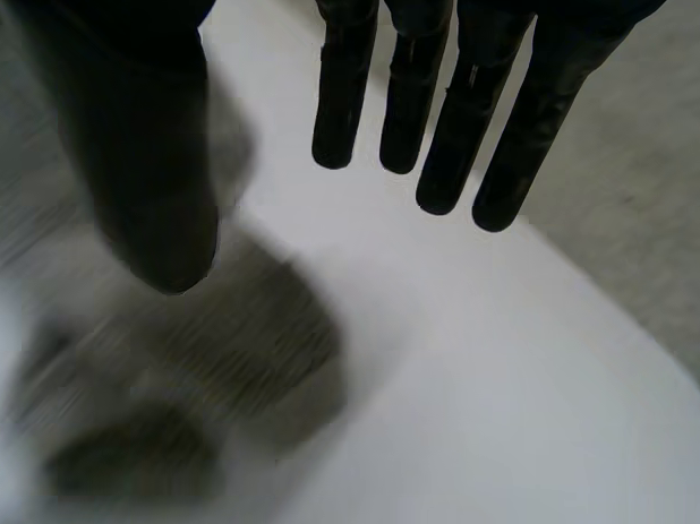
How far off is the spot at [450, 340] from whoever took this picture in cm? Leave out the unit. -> 33.8
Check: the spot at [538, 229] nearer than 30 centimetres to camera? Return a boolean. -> false
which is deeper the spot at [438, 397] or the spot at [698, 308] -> spot at [698, 308]
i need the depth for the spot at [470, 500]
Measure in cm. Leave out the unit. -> 25.2
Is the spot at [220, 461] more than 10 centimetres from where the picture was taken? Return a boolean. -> true
